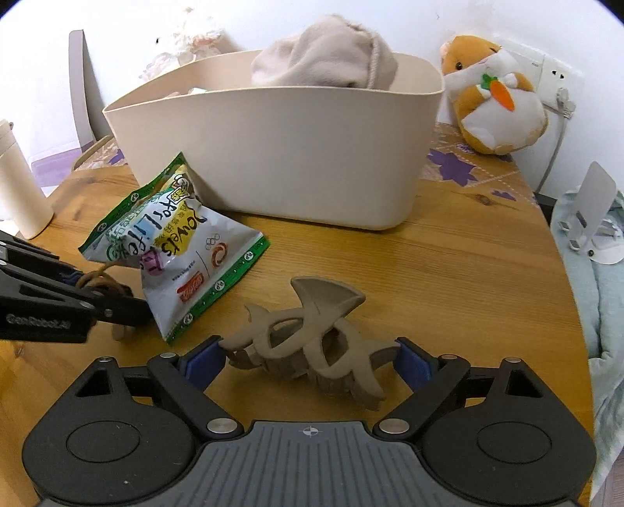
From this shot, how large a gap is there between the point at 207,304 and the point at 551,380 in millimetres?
244

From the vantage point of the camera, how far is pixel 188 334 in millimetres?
180

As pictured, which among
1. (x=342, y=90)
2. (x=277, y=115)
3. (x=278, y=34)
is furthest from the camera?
(x=278, y=34)

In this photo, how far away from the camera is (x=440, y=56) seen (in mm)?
306

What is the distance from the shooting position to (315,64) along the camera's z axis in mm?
127

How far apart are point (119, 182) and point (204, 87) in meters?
0.171

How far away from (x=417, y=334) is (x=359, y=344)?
0.234ft

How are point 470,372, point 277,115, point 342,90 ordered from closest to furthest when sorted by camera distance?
point 470,372
point 342,90
point 277,115

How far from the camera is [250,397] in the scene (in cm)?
15.3

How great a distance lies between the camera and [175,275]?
0.163 m

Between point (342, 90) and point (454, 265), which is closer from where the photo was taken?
point (342, 90)

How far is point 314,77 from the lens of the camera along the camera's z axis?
0.432 feet

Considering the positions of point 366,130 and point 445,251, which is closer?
point 366,130

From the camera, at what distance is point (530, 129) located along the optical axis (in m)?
0.259

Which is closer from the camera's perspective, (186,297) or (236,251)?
(186,297)

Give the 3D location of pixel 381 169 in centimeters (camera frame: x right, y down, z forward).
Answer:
(4.5, -6.7, 17.4)

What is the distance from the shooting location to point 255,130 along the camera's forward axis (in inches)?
6.58

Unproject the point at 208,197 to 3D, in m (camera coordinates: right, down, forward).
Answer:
(-0.087, -0.067, 0.233)

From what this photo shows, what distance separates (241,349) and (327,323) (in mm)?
40

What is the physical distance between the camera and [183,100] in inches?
6.10

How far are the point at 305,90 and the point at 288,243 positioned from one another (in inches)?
4.68

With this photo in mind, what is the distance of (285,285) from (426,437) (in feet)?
0.520

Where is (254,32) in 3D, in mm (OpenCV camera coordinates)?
(-87, -383, 336)
